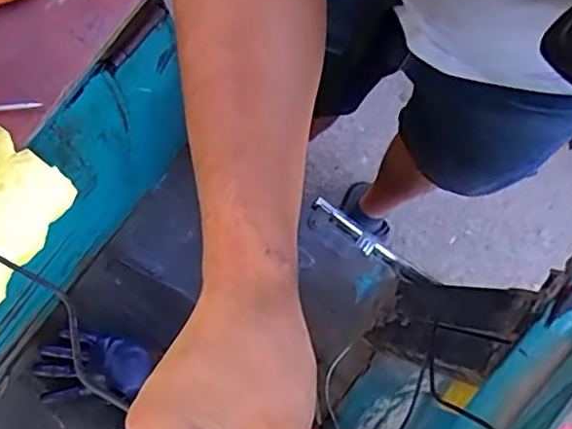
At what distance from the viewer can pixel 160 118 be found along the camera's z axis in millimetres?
771

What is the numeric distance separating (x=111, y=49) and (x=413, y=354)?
543 mm

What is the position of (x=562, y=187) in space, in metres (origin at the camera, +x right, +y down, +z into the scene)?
(0.596, -0.061, 1.483)

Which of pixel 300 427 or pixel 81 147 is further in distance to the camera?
pixel 81 147

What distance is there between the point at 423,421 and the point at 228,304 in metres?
0.579

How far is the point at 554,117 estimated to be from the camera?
0.691 metres

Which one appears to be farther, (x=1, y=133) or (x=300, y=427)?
(x=1, y=133)

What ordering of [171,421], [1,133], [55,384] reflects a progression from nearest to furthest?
[171,421] → [1,133] → [55,384]

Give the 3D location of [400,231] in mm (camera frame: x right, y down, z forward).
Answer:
(243, 37, 1426)

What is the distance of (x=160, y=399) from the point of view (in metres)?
0.256

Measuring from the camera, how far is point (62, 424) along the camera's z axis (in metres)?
0.889

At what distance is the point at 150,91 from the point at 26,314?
361 mm

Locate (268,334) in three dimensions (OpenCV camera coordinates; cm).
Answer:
(-1.0, 5.4, 27.0)

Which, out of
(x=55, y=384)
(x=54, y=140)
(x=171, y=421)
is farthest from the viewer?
(x=55, y=384)

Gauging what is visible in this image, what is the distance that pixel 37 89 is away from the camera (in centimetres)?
55.6

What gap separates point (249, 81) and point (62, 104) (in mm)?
346

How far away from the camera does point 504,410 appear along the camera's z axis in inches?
25.58

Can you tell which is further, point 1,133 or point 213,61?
point 1,133

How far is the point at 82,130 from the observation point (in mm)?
638

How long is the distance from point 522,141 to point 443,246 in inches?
26.78

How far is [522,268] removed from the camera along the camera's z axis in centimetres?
142.8

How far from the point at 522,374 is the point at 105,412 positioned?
58.8 centimetres

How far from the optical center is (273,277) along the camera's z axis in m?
0.281
